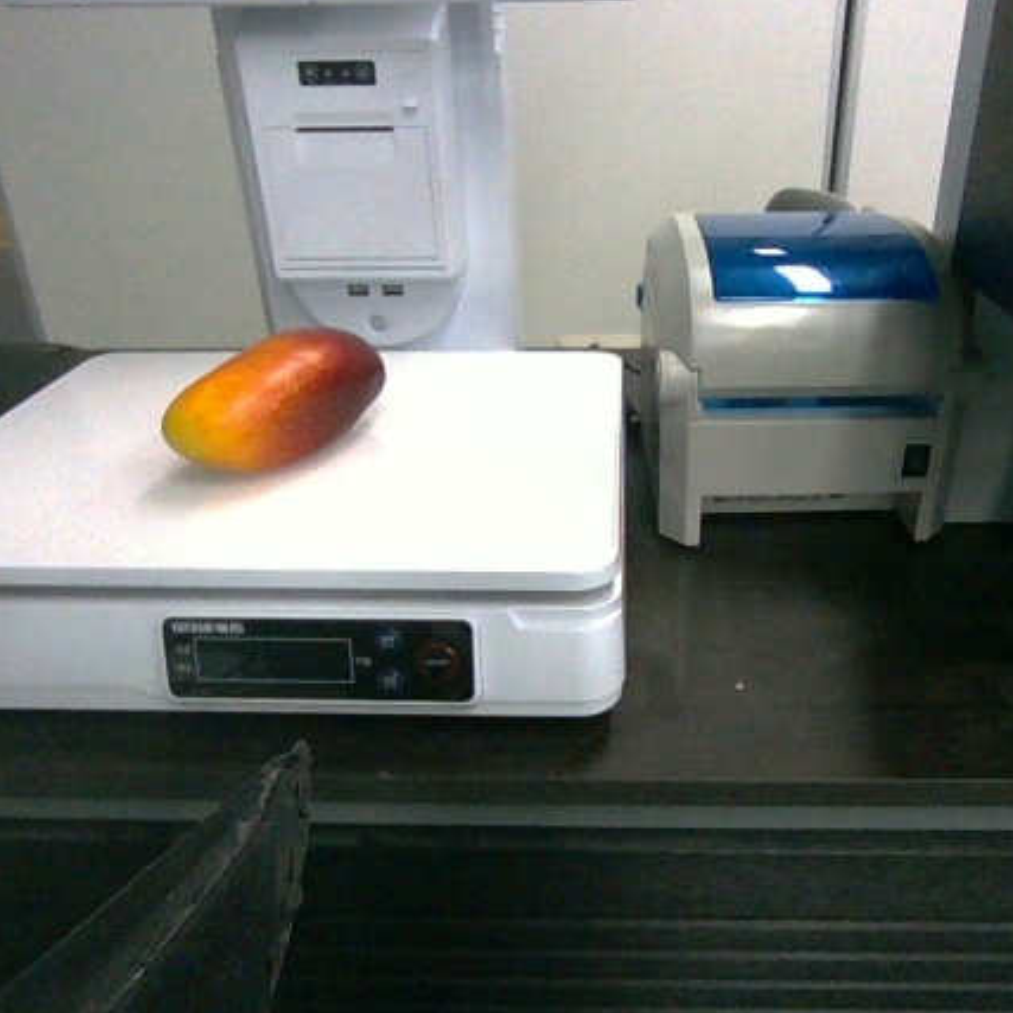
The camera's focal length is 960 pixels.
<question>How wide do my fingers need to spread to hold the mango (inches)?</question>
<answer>Approx. 2.3 inches</answer>
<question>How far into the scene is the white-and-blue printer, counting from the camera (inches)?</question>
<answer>Approx. 20.4 inches</answer>
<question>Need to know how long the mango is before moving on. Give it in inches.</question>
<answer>Approx. 4.4 inches</answer>
